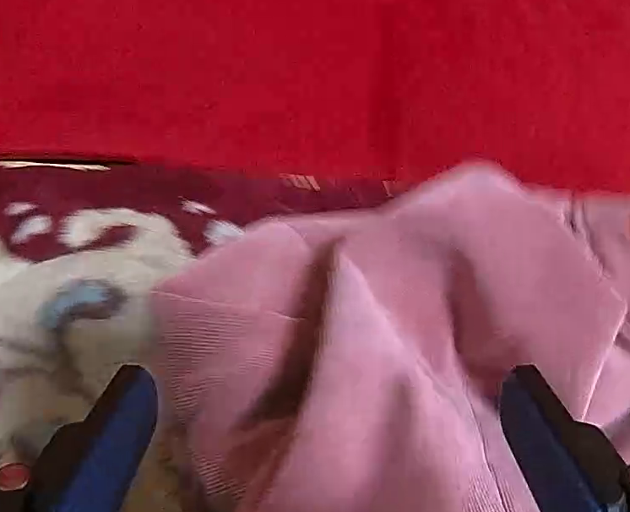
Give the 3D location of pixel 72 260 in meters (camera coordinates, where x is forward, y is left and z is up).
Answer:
(0.215, 0.109, -0.003)

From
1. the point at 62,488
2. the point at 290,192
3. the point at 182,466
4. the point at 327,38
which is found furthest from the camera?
the point at 327,38

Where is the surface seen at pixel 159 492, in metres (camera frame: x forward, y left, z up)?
(0.163, 0.055, -0.083)

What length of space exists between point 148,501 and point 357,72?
0.294 m

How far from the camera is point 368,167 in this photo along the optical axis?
0.359m

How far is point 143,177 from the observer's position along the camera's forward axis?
0.873ft

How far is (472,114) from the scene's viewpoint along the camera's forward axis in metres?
0.368

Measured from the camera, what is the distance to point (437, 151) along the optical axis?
0.369 m

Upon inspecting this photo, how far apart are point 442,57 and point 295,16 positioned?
0.369 ft

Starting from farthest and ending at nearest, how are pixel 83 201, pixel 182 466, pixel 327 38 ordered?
pixel 327 38 > pixel 83 201 > pixel 182 466

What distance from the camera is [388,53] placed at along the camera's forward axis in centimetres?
34.4

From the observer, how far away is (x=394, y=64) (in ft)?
1.140

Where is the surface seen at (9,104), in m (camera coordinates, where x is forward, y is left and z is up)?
(0.288, 0.202, 0.097)

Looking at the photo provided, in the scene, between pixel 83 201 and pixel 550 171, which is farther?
pixel 550 171

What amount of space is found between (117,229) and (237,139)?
12.5cm

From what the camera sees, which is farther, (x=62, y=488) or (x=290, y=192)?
(x=290, y=192)

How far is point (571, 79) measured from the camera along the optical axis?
1.233 feet

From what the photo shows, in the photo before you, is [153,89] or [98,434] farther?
[153,89]

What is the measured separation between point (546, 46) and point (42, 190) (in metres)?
0.378

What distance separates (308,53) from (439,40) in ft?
0.327

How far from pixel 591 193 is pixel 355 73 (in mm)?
232

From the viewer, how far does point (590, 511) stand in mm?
71

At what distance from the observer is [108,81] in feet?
0.994
